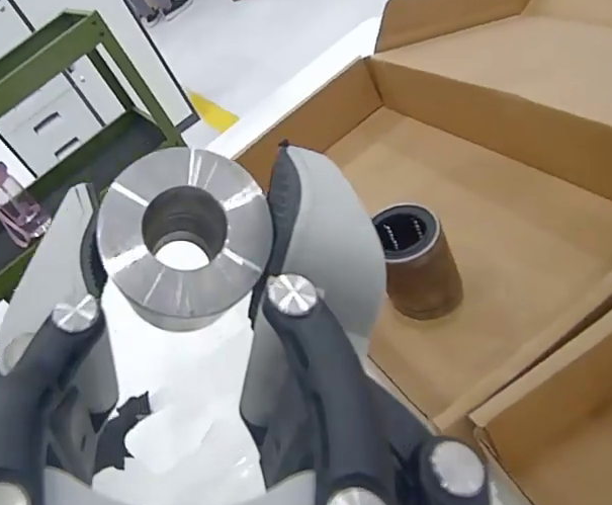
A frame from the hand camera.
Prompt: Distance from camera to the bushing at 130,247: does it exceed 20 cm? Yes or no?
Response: No.

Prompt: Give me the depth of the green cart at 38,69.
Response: 85.4 cm.

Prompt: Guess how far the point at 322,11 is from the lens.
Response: 240.6 cm.

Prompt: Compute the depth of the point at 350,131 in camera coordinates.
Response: 54.1 cm.

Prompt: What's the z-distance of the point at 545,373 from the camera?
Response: 26.4 cm.

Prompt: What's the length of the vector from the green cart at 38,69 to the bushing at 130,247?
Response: 97.4 cm.

